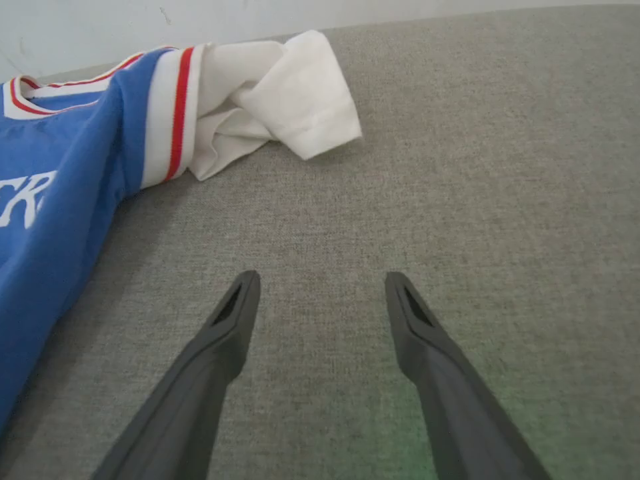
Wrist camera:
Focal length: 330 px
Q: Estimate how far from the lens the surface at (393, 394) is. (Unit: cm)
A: roughly 10.2 cm
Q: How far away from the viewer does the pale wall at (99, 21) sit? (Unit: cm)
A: roughly 41.7 cm
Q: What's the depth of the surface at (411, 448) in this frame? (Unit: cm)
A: roughly 9.4 cm
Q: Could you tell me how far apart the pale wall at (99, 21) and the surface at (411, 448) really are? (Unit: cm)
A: roughly 57.0 cm
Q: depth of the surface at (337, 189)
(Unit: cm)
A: roughly 15.1 cm
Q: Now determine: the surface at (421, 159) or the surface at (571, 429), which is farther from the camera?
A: the surface at (421, 159)
